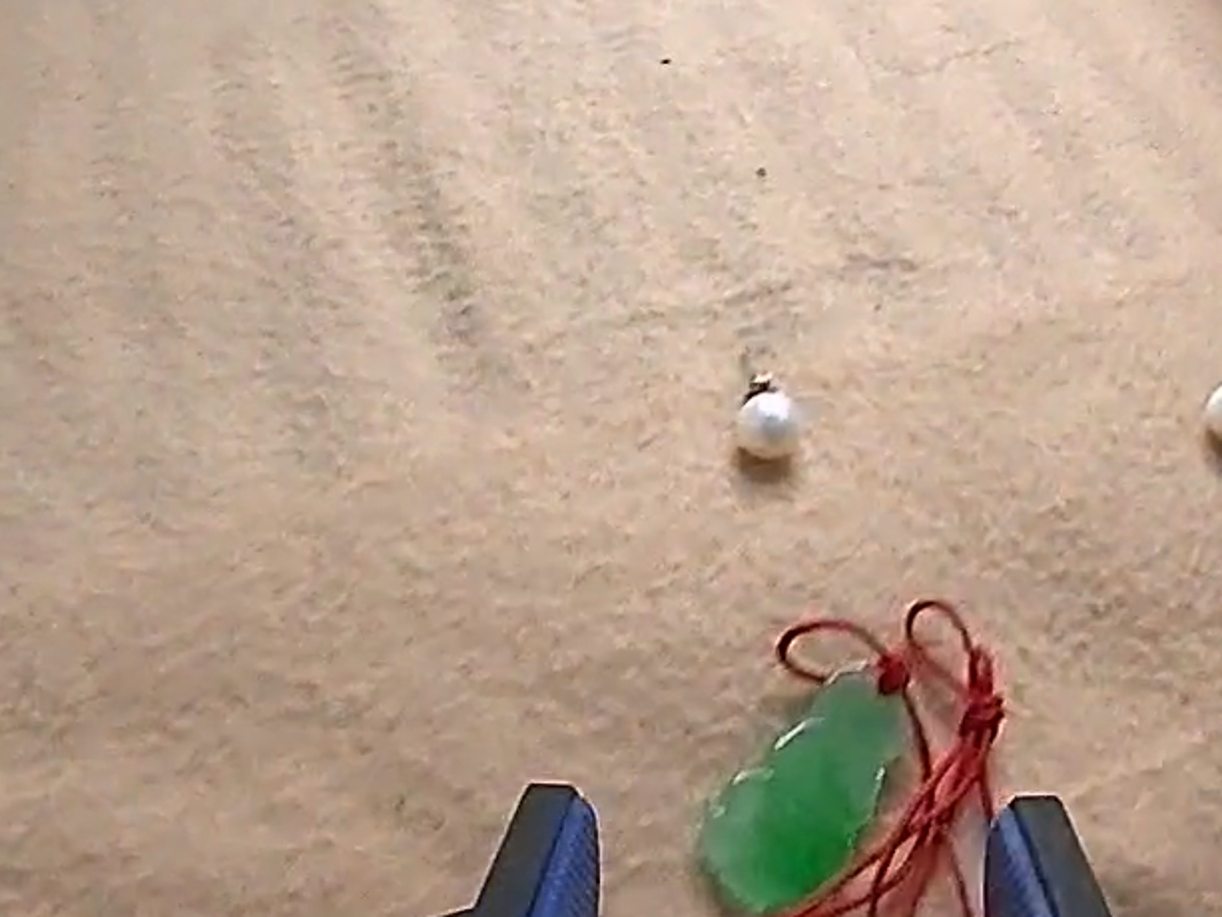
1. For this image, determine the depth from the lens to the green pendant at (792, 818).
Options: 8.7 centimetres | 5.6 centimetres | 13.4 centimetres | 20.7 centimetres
13.4 centimetres
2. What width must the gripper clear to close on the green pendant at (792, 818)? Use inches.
0.6 inches
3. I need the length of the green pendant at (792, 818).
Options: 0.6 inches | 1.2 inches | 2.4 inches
1.2 inches
